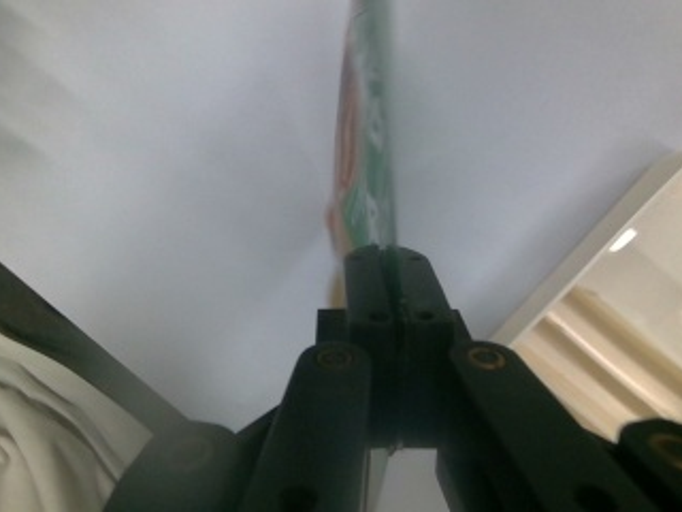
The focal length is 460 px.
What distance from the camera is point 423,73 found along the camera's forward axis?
290 mm

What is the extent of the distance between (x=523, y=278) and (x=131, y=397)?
0.40m

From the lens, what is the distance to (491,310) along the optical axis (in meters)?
0.31

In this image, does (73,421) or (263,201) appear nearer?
(263,201)

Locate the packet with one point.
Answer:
[371,139]

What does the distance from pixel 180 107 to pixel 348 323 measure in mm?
272

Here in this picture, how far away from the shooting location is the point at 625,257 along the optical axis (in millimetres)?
293

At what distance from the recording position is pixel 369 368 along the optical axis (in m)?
0.07

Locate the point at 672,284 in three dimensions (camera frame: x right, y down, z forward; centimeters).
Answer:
(21.2, 1.8, 29.3)

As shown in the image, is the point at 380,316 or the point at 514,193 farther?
the point at 514,193

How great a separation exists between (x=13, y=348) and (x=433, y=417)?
0.53 metres

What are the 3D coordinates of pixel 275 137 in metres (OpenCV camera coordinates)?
(-0.043, -0.078, 0.307)

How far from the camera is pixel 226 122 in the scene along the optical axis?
0.31 metres

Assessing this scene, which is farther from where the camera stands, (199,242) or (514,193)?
(199,242)

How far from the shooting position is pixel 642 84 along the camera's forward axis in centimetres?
27.9

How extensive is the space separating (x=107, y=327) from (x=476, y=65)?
0.32 meters

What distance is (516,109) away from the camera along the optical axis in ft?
0.95

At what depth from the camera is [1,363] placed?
0.46 meters
